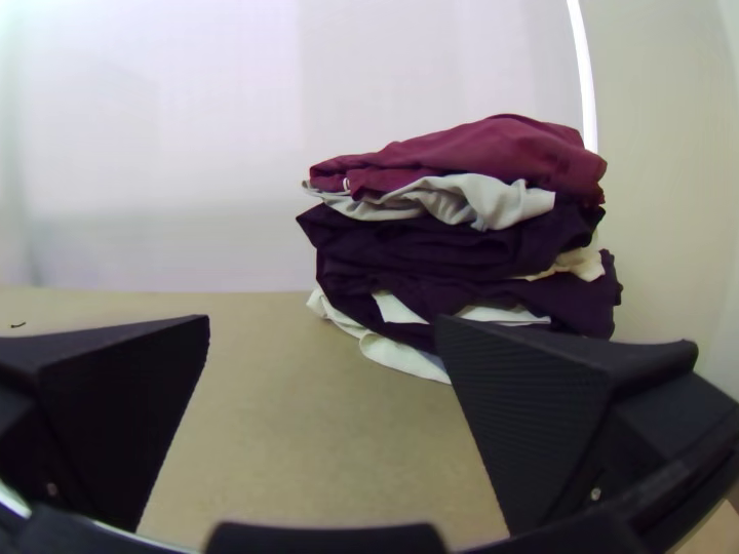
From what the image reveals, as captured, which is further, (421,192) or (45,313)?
(45,313)

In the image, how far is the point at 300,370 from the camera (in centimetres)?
35.2

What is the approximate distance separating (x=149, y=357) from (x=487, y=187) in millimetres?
267

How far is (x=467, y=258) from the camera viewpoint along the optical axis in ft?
0.97

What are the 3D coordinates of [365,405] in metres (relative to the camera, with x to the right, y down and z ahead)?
(-0.001, 0.115, 0.299)

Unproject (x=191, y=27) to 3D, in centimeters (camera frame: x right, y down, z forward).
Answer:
(-32.7, -46.7, 47.7)

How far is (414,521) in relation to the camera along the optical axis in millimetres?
183

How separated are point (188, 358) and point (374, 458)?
7.89 inches

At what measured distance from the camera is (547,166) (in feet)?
0.85

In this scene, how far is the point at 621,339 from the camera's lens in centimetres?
35.4

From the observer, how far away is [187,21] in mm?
470

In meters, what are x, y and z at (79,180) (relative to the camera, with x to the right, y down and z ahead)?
(-0.624, -0.193, 0.550)

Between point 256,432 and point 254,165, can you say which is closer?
point 256,432

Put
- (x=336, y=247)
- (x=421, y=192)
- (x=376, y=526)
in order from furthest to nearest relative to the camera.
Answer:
(x=336, y=247), (x=421, y=192), (x=376, y=526)

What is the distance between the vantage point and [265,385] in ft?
1.07

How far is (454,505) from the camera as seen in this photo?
0.19 metres

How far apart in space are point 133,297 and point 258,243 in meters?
0.26

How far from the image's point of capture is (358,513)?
19.1cm

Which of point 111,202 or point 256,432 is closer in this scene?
point 256,432

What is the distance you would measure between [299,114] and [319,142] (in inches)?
2.48

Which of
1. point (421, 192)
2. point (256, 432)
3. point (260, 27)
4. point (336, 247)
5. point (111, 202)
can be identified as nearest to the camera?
point (256, 432)

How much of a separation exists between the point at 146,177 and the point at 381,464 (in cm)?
64.6

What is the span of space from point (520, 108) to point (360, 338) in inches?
21.15
